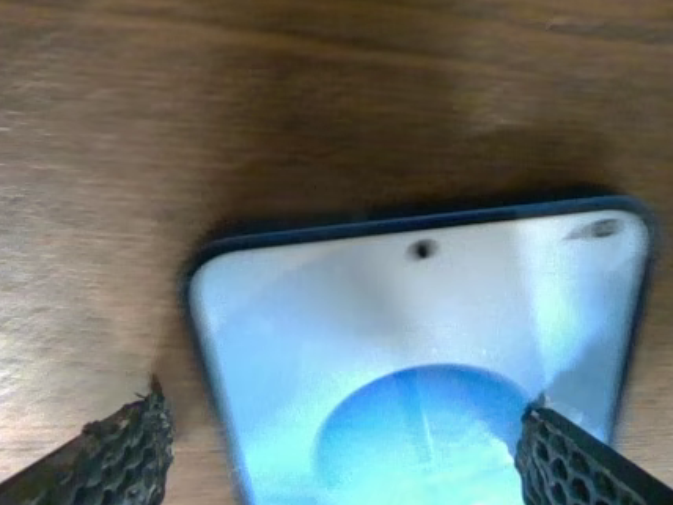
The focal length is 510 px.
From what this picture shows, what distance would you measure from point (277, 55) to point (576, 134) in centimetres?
5.0

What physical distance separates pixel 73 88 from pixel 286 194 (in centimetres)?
3.5

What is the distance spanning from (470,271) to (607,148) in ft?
0.101

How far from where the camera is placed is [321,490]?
0.360ft

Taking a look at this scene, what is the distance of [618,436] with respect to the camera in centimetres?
11.4

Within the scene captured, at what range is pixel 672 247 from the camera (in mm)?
94

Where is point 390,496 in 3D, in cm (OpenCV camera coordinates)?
(1.2, 5.3, 11.1)

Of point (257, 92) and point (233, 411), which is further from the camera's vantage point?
point (233, 411)

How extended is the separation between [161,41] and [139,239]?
32 mm

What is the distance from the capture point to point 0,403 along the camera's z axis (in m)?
0.099

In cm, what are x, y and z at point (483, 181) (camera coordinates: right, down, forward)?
(2.5, -1.2, 8.5)

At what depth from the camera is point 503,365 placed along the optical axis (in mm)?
98

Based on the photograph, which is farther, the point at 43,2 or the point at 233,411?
the point at 233,411

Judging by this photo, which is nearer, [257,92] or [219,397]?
[257,92]

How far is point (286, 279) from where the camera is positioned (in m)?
0.088

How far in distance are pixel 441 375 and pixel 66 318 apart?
0.228 ft

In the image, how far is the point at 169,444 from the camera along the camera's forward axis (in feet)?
0.346

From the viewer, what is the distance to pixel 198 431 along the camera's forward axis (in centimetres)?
10.5

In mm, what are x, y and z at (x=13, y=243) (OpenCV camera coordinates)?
(-53, -2, 85)

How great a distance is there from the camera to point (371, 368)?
96 millimetres

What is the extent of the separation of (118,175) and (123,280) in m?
0.019
